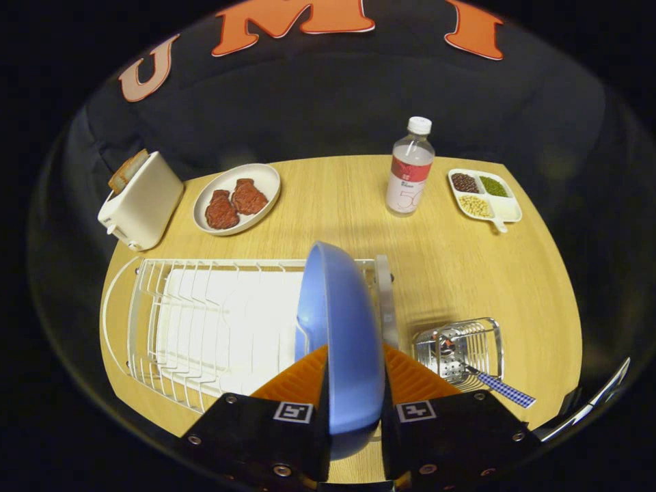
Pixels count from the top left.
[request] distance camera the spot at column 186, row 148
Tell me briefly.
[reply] From the viewpoint of this photo, the spot at column 186, row 148 is 508 mm away.
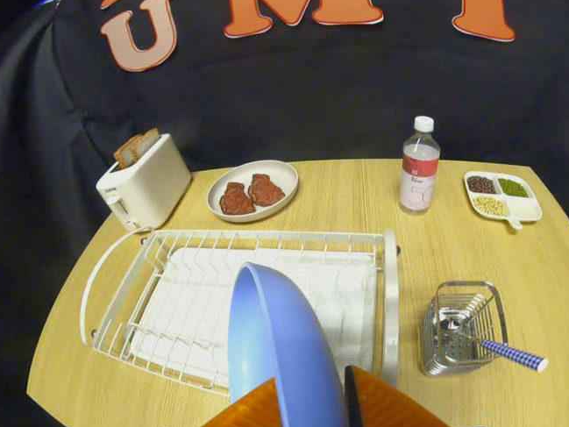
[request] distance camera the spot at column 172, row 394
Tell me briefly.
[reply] From the viewpoint of this photo, the spot at column 172, row 394 is 282 mm away.
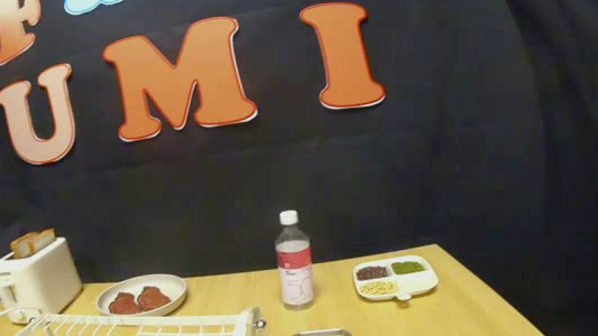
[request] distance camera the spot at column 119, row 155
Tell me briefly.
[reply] From the viewpoint of this photo, the spot at column 119, row 155 is 834 mm away.
